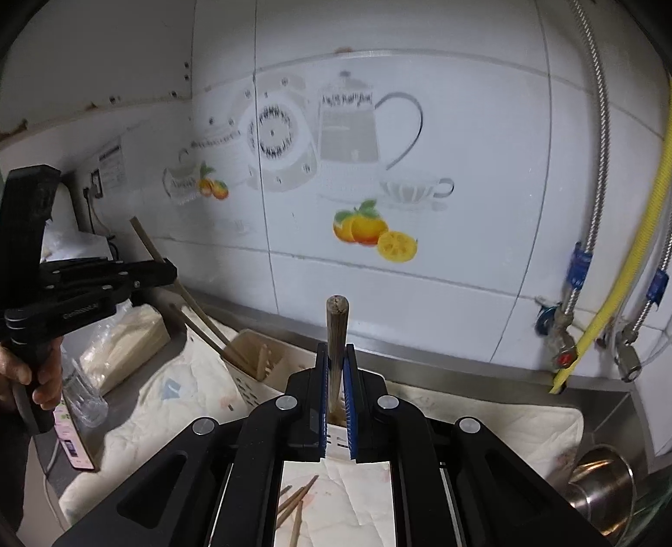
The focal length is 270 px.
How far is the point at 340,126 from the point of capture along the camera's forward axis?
253 mm

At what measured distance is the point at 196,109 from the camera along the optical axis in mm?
299

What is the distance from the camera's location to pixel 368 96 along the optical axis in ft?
0.74

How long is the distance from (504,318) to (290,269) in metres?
0.29

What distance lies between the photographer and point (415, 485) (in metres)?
0.04

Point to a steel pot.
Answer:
(600, 492)

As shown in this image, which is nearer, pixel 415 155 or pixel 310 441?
pixel 310 441

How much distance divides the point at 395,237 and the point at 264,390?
225 millimetres

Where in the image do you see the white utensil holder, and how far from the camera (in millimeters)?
[250,380], 273 millimeters

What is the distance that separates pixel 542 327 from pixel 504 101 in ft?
0.84

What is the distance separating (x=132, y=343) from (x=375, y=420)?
0.57 meters

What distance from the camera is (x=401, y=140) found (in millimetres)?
238

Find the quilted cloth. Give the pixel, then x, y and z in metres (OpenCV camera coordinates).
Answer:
(181,393), at (-0.273, 0.208, 0.378)

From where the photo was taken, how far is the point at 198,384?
40.2 cm

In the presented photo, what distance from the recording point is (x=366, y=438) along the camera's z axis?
65 millimetres

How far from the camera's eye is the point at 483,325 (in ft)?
0.96

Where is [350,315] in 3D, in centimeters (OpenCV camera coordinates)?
(2.1, 5.7, 36.4)

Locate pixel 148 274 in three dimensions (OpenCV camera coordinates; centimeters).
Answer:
(-14.5, -0.1, 16.9)

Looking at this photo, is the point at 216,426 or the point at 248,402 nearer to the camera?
the point at 216,426

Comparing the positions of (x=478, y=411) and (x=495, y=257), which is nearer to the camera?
(x=495, y=257)
